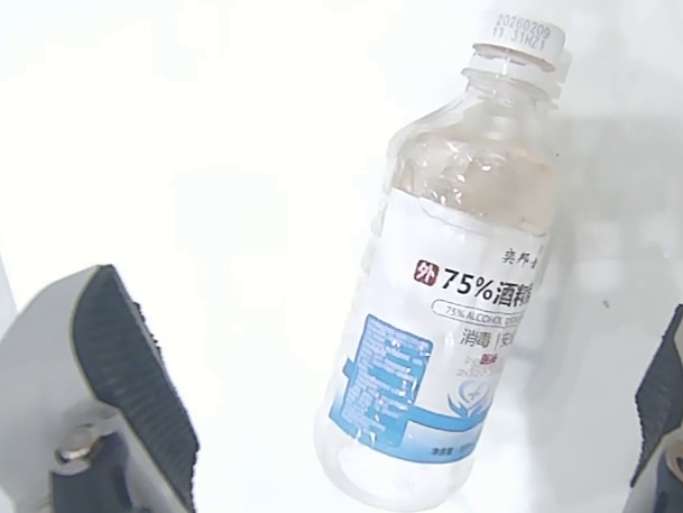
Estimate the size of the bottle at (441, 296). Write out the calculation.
Actual size ≈ 17.3 cm
Edges: (385, 507), (518, 15)
Apparent size = √((518 - 385)² + (507 - 15)²) = 510 px
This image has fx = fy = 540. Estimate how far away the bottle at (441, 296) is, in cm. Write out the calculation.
Distance from the camera = focal length · actual size / apparent size = 540 · 17.3 / 510 = 18.3 cm
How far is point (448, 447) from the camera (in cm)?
19.1
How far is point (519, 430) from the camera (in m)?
0.25
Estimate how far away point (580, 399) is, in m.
0.24
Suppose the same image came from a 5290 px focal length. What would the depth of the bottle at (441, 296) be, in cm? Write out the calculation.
Distance from the camera = focal length · actual size / apparent size = 5290 · 17.3 / 510 = 179.4 cm
